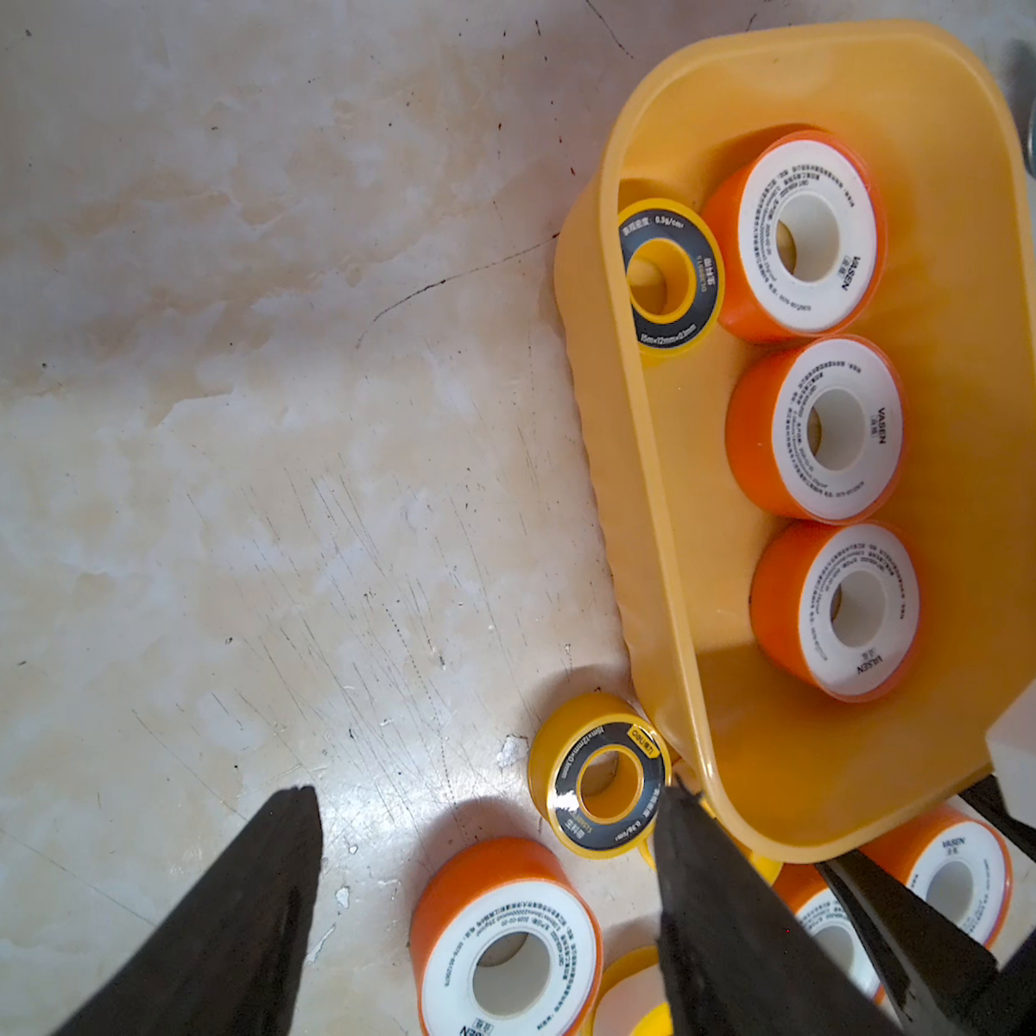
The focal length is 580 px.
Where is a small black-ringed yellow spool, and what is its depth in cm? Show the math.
Position in the image: (596, 731)
Edge pixels: (550, 824), (648, 726)
Size in the image = √((648 - 550)² + (824 - 726)²) = 139 px
True size ≈ 5.1 cm
Depth = focal length · true size / size in the image = 580 · 5.1 / 139 = 21.3 cm
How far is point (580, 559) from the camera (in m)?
0.231
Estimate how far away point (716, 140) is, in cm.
22.1
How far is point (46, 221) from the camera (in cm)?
17.6
